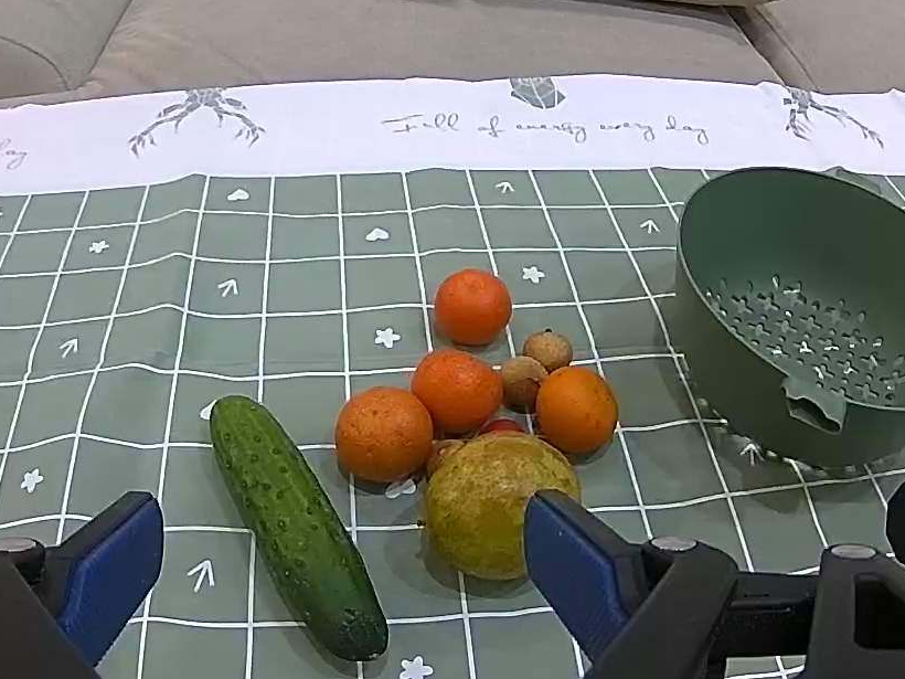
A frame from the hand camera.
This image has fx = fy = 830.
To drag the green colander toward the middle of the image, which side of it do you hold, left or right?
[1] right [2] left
[2] left
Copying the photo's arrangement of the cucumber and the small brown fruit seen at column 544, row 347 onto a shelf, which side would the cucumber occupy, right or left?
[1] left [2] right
[1] left
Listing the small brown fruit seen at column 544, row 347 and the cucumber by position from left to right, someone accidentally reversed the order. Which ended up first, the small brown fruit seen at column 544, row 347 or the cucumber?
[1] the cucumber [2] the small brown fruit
[2] the small brown fruit
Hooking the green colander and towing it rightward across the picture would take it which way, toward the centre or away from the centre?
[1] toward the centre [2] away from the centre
[2] away from the centre
